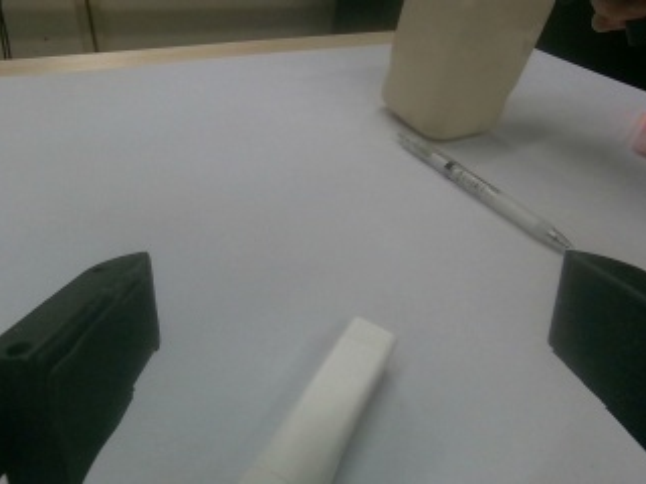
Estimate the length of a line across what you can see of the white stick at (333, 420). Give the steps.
Physical size ≈ 2.0 cm
Edge pixels: (301, 398), (352, 433)
Size in pixels = √((352 - 301)² + (433 - 398)²) = 62 px
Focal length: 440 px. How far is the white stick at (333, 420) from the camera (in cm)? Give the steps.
Distance = focal length × physical size / size in pixels = 440 × 2.0 / 62 = 14.2 cm
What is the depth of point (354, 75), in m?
0.434
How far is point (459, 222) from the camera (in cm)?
26.8
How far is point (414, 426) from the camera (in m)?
0.164
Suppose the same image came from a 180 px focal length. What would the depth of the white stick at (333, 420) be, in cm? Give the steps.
Distance = focal length × physical size / size in pixels = 180 × 2.0 / 62 = 5.8 cm
